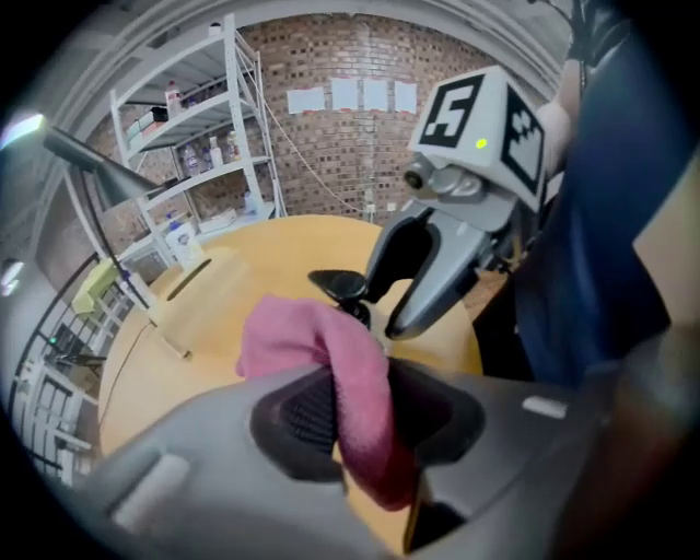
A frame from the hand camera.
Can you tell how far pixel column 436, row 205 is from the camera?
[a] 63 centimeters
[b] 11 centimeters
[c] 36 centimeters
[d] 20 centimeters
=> [b] 11 centimeters
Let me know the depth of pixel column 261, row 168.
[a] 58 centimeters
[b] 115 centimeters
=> [b] 115 centimeters
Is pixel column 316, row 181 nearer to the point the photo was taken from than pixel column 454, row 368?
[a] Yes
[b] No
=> [b] No
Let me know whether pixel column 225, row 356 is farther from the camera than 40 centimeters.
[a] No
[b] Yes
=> [a] No
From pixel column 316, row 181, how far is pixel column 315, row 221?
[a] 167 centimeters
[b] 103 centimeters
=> [b] 103 centimeters
